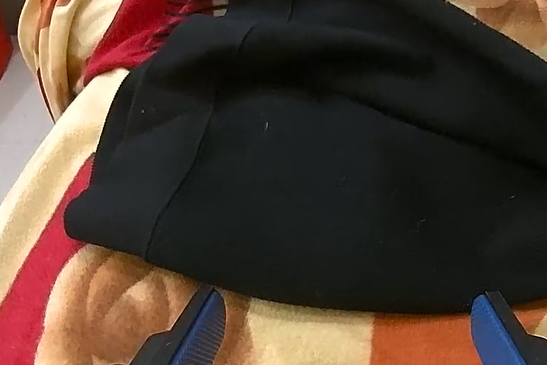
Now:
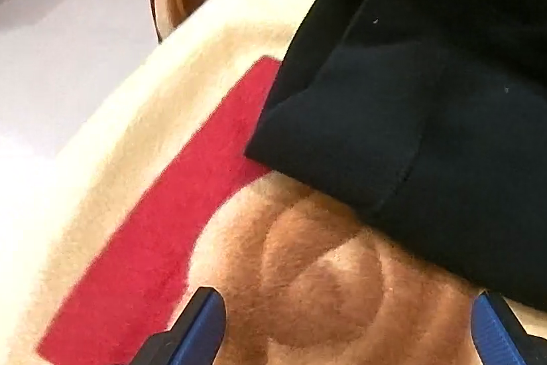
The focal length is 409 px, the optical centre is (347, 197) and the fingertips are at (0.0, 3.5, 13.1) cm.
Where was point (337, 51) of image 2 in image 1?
[123, 142]
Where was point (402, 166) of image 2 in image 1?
[151, 225]
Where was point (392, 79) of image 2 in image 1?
[158, 155]
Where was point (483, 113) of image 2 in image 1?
[244, 155]
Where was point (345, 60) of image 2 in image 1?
[129, 147]
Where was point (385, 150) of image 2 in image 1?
[143, 214]
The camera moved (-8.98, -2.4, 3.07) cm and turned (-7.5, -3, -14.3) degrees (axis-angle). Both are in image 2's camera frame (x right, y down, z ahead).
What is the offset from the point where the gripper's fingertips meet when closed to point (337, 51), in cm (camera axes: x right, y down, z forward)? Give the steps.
Match in image 1: (123, 142)
Lens distortion: too large to triangulate
Depth by eye ≈ 16.3 cm
Right of the camera ≈ -0.4 cm
Down from the camera ≈ -6.1 cm
From the fingertips = (right, down, depth) − fingertips = (-0.4, -6.1, 16.3) − (0.0, 3.5, 13.1) = (-0.4, -9.6, 3.2) cm
If I closed now, would that point be between the fingertips? no
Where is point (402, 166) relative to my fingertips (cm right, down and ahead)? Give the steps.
Match in image 1: (151, 225)
Lens distortion: too large to triangulate
Depth by eye ≈ 14.0 cm
Right of the camera = (x − centre x) × depth / focal length = (402 − 347) × 14.0 / 409 = 1.9 cm
Down from the camera = (y − centre y) × depth / focal length = (166 − 197) × 14.0 / 409 = -1.1 cm
From the fingertips = (right, down, depth) − fingertips = (1.9, -1.1, 14.0) − (0.0, 3.5, 13.1) = (1.9, -4.6, 0.9) cm
If I closed now, would that point be between the fingertips? no
